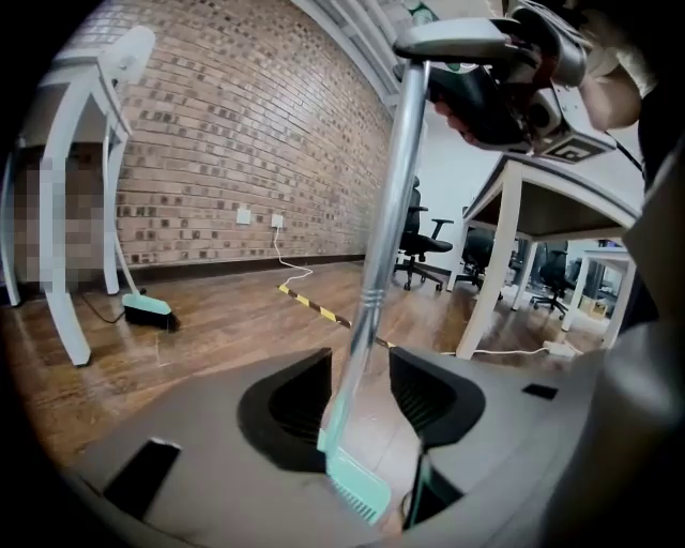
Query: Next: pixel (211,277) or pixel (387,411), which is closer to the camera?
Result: pixel (387,411)
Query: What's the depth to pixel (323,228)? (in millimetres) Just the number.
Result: 1512
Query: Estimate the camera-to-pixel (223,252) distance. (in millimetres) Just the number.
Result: 846
